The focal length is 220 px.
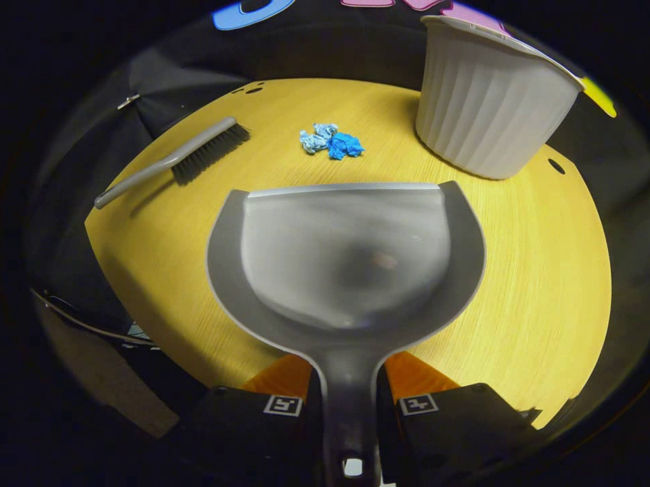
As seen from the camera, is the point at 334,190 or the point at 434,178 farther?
the point at 434,178

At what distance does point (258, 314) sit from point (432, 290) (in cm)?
13.4

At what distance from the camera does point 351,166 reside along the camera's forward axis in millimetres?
259

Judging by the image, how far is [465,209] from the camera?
148 millimetres

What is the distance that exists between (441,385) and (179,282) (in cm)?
26.6

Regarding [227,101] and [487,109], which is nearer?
[487,109]

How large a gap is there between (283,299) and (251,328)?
0.159ft

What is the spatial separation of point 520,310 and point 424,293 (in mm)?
128

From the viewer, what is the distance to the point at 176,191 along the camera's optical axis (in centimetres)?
28.4

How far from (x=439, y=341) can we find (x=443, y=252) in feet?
0.296

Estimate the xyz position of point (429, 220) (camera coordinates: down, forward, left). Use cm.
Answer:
(-2.3, 17.3, -9.1)

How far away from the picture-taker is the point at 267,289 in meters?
0.170

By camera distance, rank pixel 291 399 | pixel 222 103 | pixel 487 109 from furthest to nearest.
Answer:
pixel 222 103, pixel 487 109, pixel 291 399

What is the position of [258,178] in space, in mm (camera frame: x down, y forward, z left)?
(-98, 268, 90)

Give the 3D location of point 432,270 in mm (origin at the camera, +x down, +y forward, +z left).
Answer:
(25, 160, -87)

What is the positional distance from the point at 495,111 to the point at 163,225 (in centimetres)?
44.4

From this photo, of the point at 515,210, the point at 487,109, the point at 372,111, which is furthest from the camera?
the point at 372,111

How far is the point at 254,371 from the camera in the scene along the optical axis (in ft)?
0.517

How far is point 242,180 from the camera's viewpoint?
27.0 centimetres

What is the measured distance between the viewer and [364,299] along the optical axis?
0.162 meters

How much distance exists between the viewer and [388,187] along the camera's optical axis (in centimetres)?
18.0

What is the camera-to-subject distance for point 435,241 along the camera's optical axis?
167mm

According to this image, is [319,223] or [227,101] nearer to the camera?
[319,223]
